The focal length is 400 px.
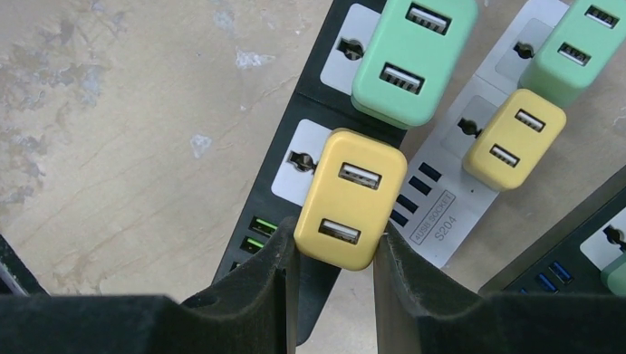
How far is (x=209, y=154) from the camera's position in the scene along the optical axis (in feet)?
0.950

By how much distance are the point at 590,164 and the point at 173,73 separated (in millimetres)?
286

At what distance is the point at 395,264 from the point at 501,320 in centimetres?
6.3

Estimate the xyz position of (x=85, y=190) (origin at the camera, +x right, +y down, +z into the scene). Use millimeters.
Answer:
(-178, 11, 321)

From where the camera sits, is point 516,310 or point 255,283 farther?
point 255,283

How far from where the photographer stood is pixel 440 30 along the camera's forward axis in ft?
0.365

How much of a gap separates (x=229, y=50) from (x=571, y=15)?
0.700 ft

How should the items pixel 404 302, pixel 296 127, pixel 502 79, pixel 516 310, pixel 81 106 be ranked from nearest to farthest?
pixel 516 310, pixel 404 302, pixel 296 127, pixel 502 79, pixel 81 106

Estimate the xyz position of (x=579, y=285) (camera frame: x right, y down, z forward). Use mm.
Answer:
(137, 56, 190)

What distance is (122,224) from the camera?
1.014 ft

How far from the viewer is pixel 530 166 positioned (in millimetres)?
158

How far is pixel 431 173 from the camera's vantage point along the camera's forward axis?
8.38 inches

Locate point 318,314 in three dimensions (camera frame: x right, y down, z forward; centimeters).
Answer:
(0.3, 6.0, 17.0)

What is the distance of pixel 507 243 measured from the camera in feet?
0.747

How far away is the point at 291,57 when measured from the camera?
0.897ft

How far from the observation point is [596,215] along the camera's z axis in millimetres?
188

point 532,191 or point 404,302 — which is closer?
point 404,302

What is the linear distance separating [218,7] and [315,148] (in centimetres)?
18.6

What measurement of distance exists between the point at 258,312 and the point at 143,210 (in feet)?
0.879

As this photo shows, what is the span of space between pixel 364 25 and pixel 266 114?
136 mm

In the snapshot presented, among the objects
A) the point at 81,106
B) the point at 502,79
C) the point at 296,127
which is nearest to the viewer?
the point at 296,127

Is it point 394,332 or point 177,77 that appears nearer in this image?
point 394,332

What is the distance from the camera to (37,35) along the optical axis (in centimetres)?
34.1
